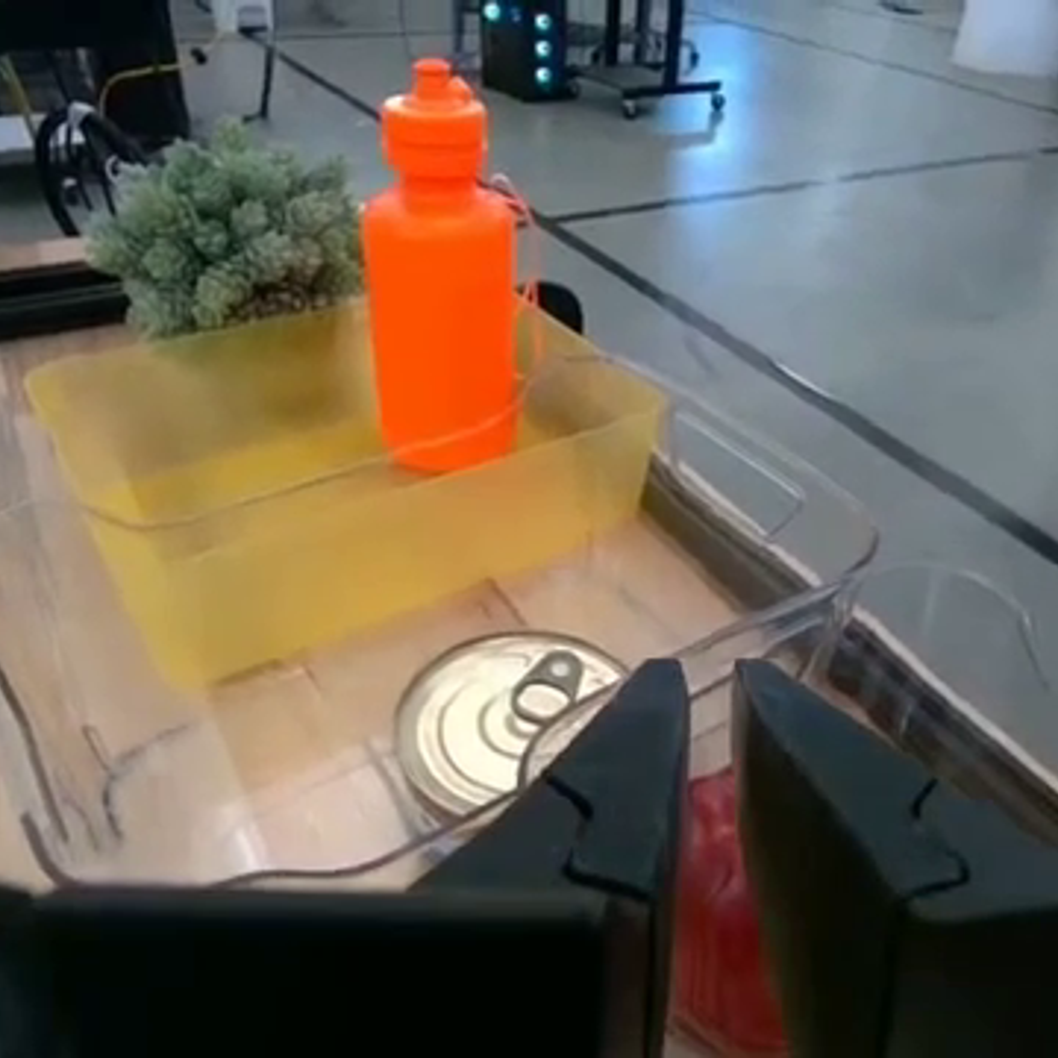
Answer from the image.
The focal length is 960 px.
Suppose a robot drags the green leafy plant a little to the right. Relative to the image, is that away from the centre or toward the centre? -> toward the centre
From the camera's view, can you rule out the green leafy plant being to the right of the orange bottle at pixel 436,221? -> yes
